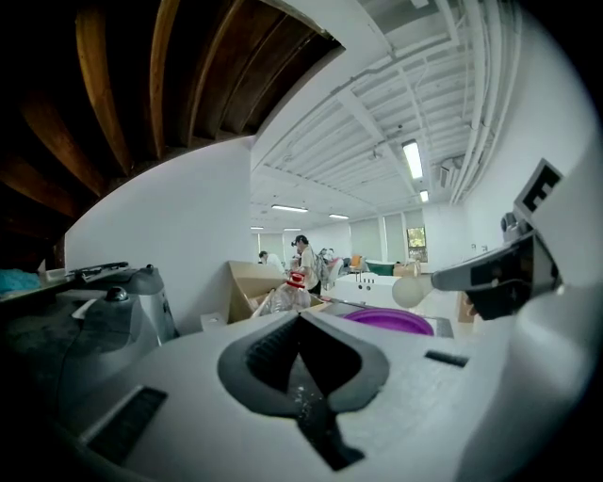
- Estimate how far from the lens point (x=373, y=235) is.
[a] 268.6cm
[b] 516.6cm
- b
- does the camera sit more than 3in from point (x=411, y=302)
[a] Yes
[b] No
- a
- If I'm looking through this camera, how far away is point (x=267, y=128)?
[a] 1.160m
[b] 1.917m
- a
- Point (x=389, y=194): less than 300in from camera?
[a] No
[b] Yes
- b
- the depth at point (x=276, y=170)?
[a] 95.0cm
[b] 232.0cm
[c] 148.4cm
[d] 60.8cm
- b
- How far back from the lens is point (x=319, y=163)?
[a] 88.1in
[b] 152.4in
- a
